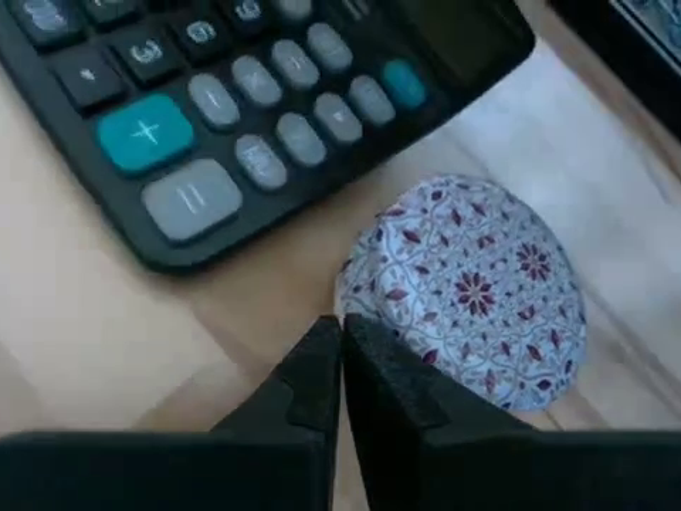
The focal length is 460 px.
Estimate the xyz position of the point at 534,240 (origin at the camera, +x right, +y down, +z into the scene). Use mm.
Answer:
(56, -4, 140)

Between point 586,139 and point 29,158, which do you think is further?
point 586,139

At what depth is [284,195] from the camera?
131 millimetres

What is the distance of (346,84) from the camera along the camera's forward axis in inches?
5.93

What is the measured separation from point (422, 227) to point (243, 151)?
5.4 cm

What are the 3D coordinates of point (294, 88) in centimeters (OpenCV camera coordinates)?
(-1.5, -5.2, 14.3)

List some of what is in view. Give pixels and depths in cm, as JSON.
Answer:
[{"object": "calculator", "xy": [220, 114], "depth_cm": 12.8}]

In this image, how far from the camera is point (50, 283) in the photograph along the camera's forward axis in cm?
11.1

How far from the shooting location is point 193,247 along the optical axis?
11.9 centimetres

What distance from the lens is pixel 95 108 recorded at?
0.12m

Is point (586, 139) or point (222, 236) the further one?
point (586, 139)

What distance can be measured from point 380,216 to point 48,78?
96 mm

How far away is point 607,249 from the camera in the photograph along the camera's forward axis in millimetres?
212

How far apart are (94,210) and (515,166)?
16.8 centimetres

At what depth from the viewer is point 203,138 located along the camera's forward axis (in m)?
0.13

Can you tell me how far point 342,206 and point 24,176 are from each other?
9.5 cm

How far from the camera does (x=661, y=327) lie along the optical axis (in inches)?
8.14

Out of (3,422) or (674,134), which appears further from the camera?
(674,134)
